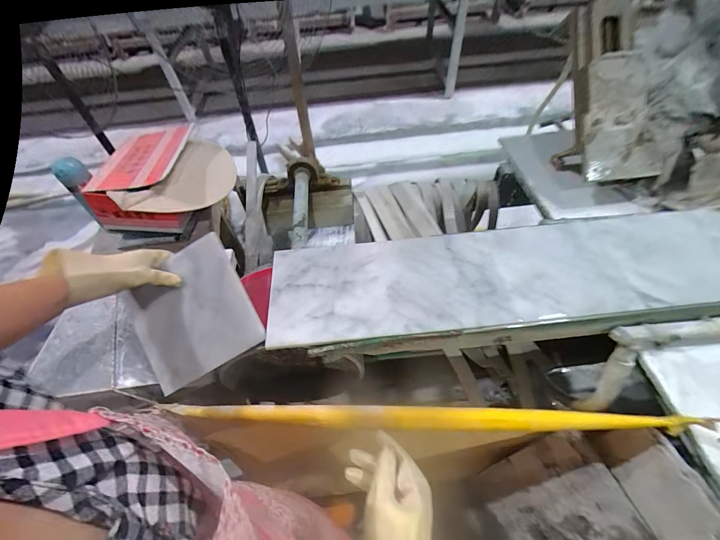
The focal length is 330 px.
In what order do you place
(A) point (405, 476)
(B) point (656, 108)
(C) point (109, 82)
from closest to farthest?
(A) point (405, 476) → (B) point (656, 108) → (C) point (109, 82)

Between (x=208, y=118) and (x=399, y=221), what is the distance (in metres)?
1.811

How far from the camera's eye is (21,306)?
0.427m

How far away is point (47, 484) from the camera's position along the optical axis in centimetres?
17.3

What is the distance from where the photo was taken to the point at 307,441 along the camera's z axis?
75.5cm

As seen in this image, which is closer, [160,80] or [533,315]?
[533,315]

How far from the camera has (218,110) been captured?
6.990ft

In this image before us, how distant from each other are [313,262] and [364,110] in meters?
1.960

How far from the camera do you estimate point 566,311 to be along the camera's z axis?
532 millimetres

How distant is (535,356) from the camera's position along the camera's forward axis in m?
0.783

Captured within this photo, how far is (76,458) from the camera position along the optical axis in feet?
0.627

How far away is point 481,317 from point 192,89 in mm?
2286

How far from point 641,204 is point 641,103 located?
223 millimetres

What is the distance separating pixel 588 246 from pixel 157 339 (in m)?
0.782

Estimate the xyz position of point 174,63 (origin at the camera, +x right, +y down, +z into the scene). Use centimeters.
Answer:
(-114.0, -126.9, 203.5)

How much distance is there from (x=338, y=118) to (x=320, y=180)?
1603 millimetres

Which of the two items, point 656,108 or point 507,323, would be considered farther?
point 656,108

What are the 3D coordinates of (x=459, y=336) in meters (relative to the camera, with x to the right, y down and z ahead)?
(0.159, 0.106, 0.528)

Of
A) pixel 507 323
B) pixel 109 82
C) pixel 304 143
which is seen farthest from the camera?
pixel 304 143

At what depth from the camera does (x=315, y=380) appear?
77.1 cm

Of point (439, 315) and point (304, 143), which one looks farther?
point (304, 143)

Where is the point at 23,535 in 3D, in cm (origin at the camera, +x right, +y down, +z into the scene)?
(-16.0, 12.6, 15.7)

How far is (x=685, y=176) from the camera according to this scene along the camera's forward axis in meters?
0.814
